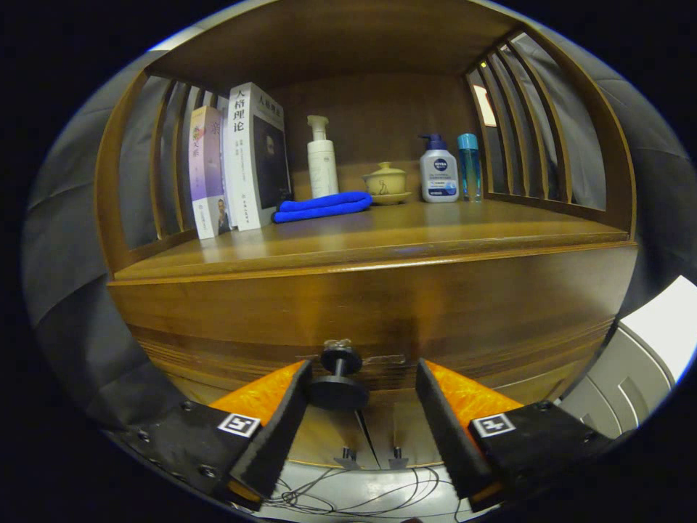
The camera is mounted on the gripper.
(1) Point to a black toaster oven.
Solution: No black toaster oven in view
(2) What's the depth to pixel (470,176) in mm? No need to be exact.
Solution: 342 mm
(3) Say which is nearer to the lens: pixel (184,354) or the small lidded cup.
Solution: Pixel (184,354)
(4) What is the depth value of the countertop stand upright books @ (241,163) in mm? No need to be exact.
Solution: 272 mm
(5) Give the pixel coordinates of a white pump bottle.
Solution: (321,160)
